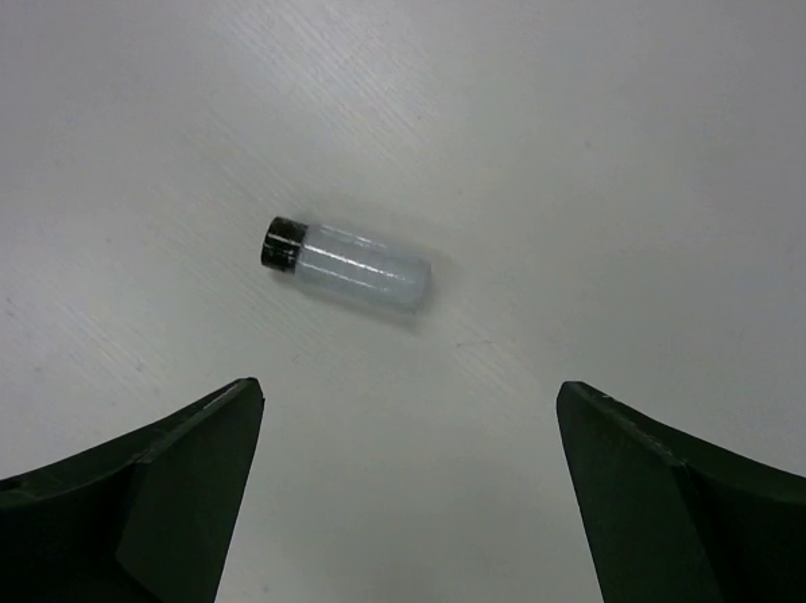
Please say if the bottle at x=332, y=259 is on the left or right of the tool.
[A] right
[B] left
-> [B]
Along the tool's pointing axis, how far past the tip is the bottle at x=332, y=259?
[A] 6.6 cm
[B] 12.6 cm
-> [B]
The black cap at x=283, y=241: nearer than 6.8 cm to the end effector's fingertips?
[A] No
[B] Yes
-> [A]
